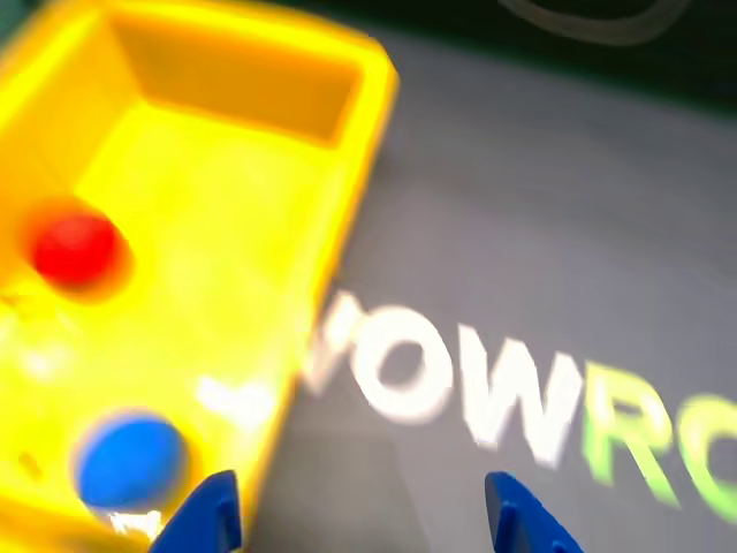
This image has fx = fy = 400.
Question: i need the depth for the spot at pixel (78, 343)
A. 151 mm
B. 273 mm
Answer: A.

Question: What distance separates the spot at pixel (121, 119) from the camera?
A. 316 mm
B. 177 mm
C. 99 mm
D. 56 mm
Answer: B.

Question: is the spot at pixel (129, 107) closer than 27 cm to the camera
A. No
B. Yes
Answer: B.

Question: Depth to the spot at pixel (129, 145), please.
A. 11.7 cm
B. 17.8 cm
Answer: B.

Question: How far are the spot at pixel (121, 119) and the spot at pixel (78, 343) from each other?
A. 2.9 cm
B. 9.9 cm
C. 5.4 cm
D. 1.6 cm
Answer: B.

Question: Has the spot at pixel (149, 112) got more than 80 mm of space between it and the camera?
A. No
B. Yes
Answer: B.

